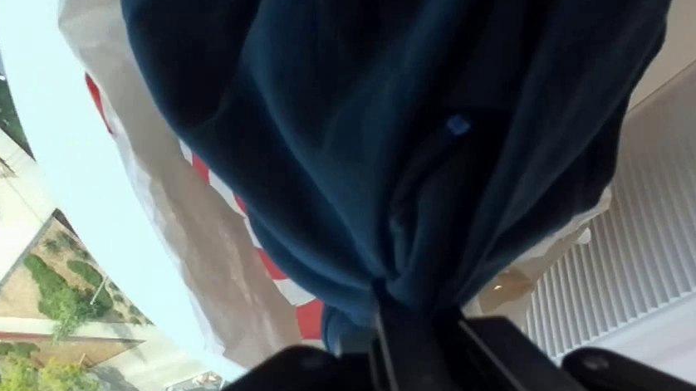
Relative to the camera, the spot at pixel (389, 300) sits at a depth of 14.9 cm.
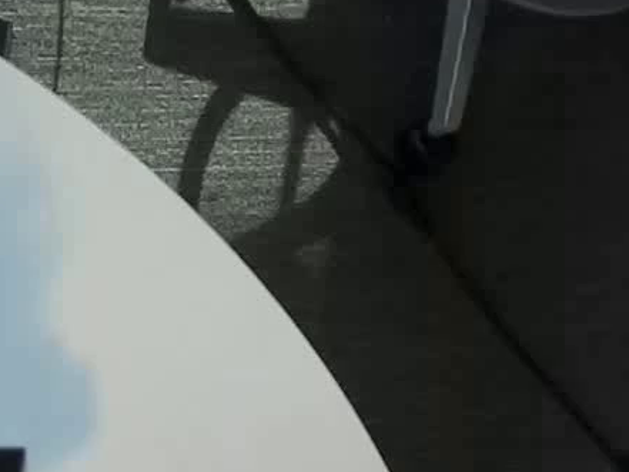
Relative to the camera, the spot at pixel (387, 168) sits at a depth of 146.9 cm.
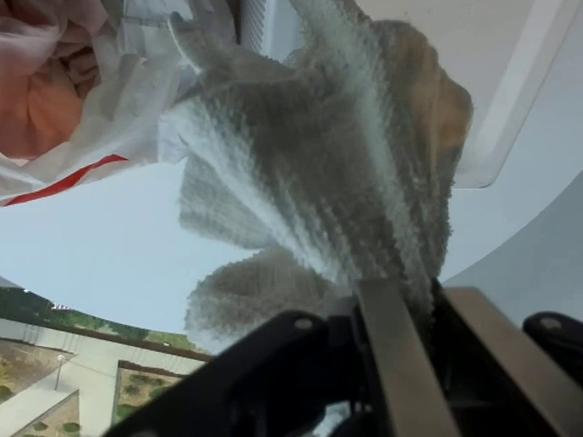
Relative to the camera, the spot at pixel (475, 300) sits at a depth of 13.2 cm.
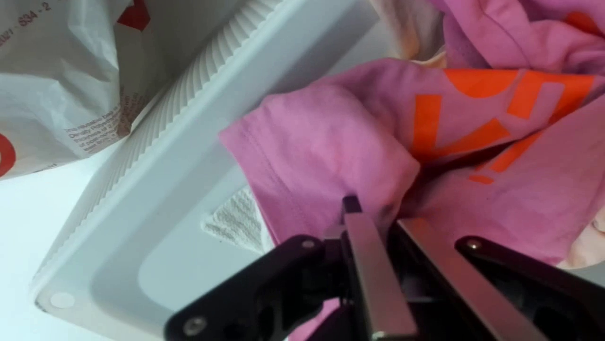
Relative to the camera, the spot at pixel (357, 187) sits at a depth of 14.9 cm.
